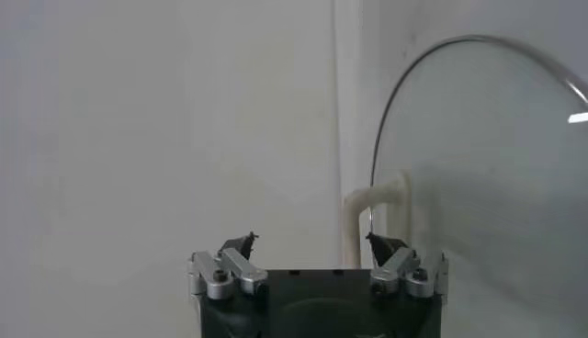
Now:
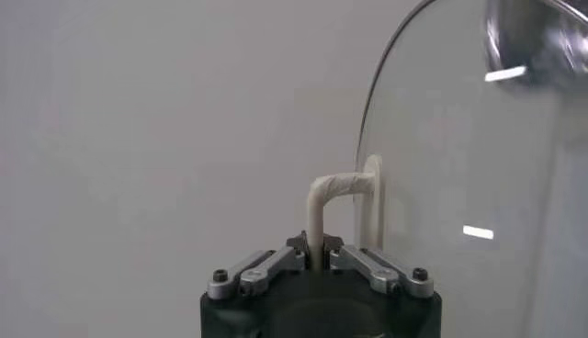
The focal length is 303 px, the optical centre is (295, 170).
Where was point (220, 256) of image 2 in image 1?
[19, 213]
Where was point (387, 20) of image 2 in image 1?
out of view
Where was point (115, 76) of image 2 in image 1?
out of view
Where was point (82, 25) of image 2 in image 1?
out of view
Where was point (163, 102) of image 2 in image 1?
out of view
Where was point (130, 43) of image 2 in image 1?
out of view
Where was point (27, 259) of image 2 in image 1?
out of view
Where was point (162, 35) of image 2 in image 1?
out of view
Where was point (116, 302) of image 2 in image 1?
out of view
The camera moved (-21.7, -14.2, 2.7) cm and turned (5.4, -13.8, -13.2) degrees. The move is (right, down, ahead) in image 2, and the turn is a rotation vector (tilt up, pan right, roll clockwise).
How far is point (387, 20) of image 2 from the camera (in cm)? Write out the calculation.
Same point in image 1: out of view, so can't triangulate
Depth ≈ 56.4 cm
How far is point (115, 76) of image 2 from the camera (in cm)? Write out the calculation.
Same point in image 1: out of view, so can't triangulate
Depth ≈ 65.2 cm
